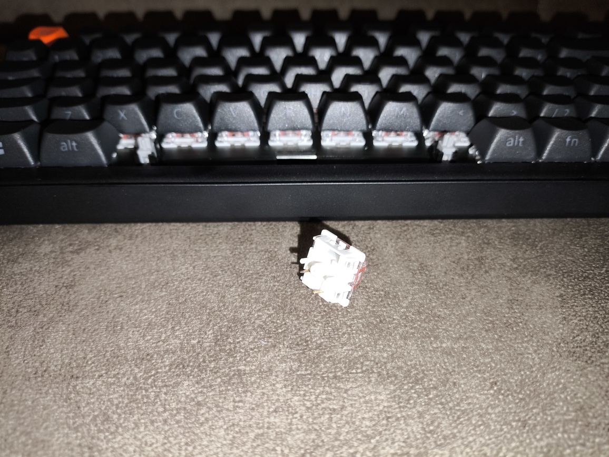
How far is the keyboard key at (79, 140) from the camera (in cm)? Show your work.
Opposite edges: (40, 142), (117, 142)
Real span ≈ 2.5 cm
Apparent span = 117 − 40 = 77 px
Focal length ≈ 440 px
Distance from the camera = focal length × real span / apparent span = 440 × 2.5 / 77 = 14.3 cm
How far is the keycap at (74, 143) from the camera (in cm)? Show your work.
Opposite edges: (41, 143), (118, 143)
Real span ≈ 2.5 cm
Apparent span = 118 − 41 = 77 px
Distance from the camera = focal length × real span / apparent span = 440 × 2.5 / 77 = 14.3 cm
